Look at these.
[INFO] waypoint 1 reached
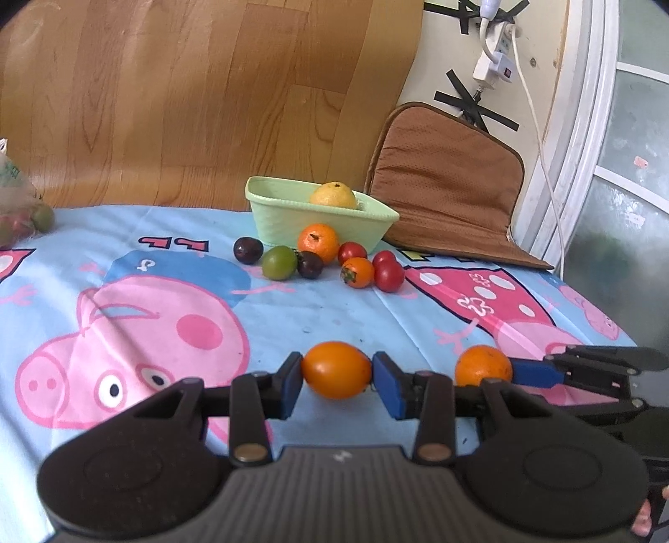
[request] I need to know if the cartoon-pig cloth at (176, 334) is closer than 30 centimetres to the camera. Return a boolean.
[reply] true
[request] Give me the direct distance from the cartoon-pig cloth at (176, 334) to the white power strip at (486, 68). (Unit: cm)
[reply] 59.6 centimetres
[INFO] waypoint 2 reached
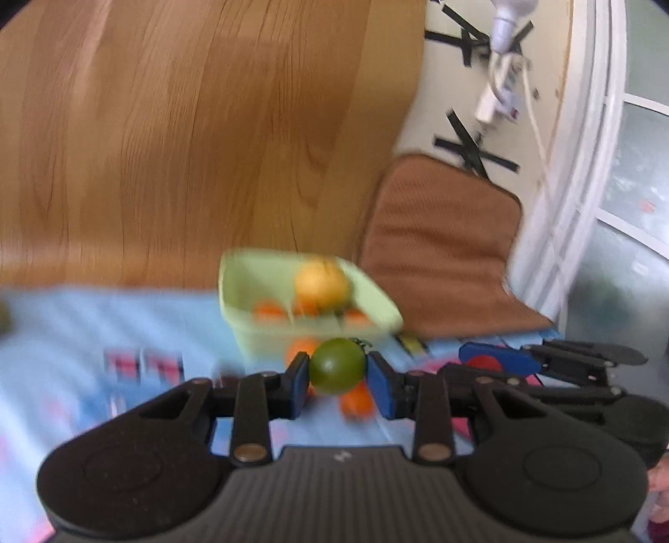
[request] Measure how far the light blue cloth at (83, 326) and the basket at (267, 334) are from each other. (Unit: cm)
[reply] 20.2 centimetres
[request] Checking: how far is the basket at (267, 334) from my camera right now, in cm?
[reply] 24.7 centimetres
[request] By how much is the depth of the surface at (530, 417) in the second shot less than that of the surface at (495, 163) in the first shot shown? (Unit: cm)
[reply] 47.1 centimetres
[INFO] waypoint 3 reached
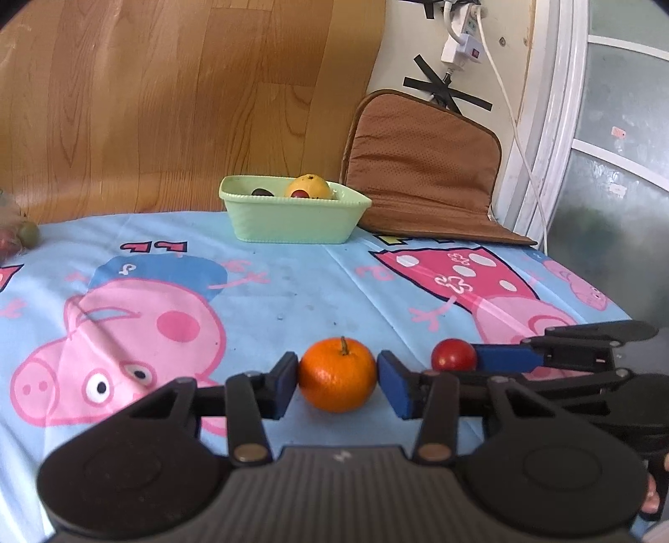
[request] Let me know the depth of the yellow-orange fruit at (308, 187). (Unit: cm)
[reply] 39.8 centimetres
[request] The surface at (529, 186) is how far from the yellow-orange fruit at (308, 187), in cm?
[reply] 55.1 centimetres
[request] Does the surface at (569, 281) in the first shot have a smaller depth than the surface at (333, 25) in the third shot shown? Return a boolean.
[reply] false
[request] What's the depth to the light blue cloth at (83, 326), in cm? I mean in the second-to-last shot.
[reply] 23.4 centimetres
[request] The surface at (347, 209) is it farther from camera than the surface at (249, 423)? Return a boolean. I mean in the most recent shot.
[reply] true
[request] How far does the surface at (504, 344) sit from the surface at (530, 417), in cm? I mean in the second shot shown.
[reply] 36.6 centimetres
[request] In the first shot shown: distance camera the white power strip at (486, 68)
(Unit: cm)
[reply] 40.6 centimetres
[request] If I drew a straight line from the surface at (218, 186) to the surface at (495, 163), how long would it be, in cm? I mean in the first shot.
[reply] 51.9 centimetres
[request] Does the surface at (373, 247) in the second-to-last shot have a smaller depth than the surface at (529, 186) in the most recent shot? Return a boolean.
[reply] true
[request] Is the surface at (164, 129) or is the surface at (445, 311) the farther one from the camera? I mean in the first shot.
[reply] the surface at (164, 129)
